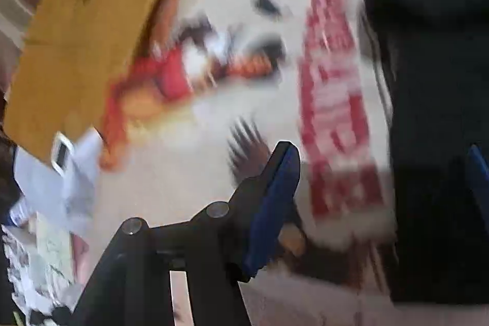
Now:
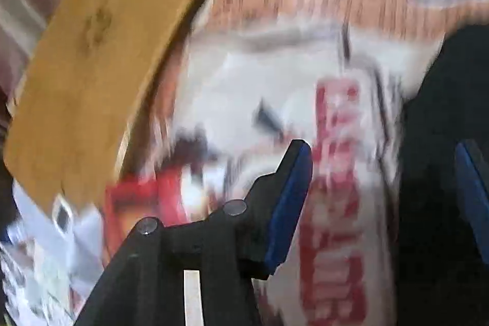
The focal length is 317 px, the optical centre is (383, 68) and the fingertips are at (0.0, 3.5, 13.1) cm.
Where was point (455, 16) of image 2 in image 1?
out of view
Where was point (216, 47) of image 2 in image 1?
out of view
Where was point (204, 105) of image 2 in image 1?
out of view
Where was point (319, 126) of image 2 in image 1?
[314, 6]
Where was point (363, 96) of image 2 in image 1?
out of view
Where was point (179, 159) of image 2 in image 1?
[183, 43]
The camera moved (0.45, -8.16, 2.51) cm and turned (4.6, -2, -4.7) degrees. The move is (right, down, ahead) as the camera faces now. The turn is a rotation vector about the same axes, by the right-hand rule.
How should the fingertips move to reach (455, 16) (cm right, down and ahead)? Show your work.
In image 1: out of view, so can't triangulate
Depth ~ 29.6 cm
Right of the camera ~ 7.0 cm
Down from the camera ~ -5.0 cm
From the fingertips = (right, down, depth) - fingertips = (7.0, -5.0, 29.6) - (0.0, 3.5, 13.1) = (7.0, -8.5, 16.5) cm
Between the fingers? no
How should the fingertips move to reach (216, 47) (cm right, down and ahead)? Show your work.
In image 1: out of view, so can't triangulate
Depth ~ 24.1 cm
Right of the camera ~ -14.1 cm
Down from the camera ~ -1.7 cm
From the fingertips = (right, down, depth) - fingertips = (-14.1, -1.7, 24.1) - (0.0, 3.5, 13.1) = (-14.1, -5.2, 11.0) cm
Between the fingers? no
